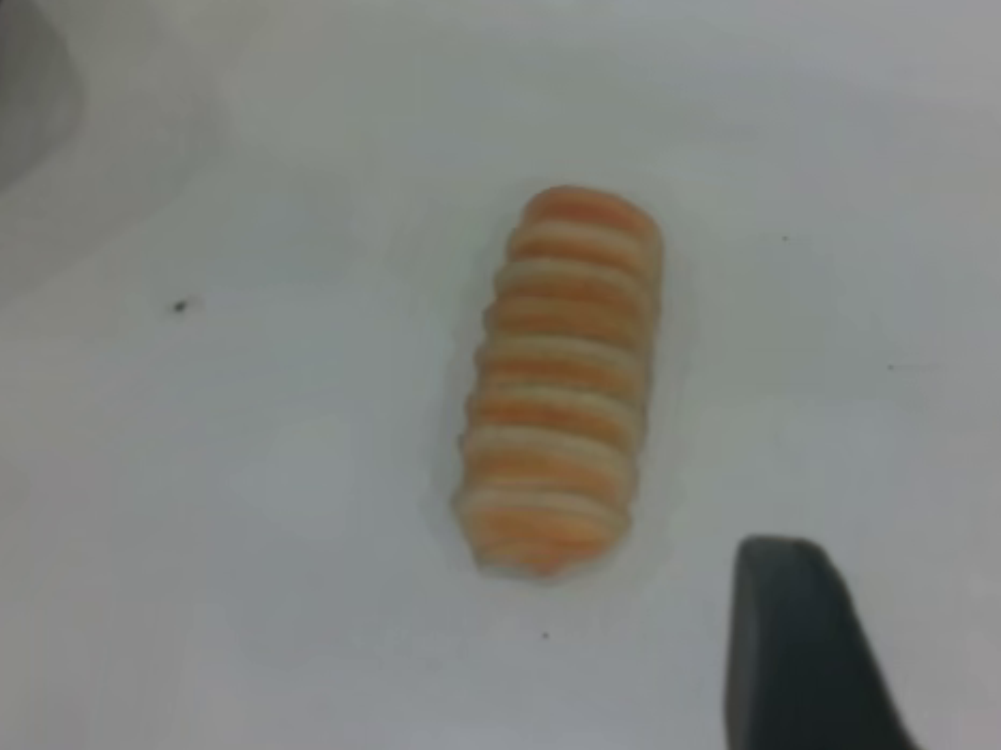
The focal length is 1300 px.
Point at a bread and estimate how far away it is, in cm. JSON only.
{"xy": [559, 398], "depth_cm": 44.4}
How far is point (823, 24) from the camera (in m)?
0.559
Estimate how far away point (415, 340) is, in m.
0.501
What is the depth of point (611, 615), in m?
0.453
